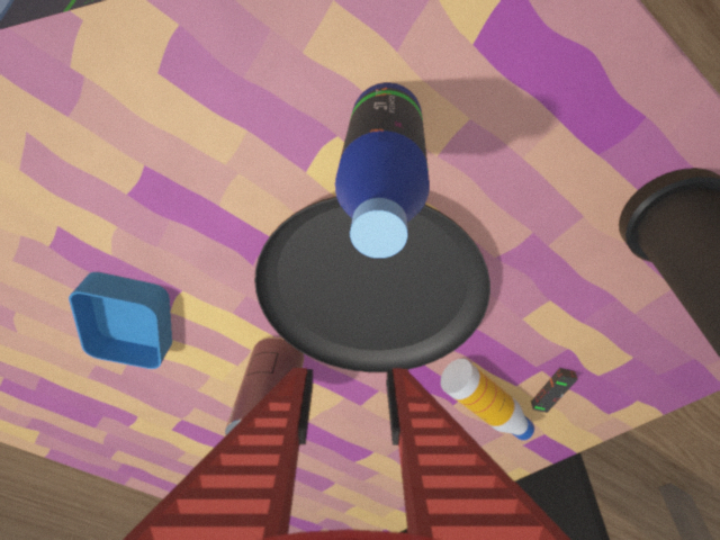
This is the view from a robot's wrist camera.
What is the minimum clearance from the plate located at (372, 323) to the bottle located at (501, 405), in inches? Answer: 1.4
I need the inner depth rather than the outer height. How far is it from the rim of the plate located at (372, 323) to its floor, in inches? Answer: 0.7
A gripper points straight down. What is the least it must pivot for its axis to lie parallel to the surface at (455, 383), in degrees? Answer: 0
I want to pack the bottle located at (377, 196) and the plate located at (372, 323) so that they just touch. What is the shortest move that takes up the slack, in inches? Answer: 1.2
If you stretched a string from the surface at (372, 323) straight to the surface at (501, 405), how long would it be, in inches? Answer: 7.5
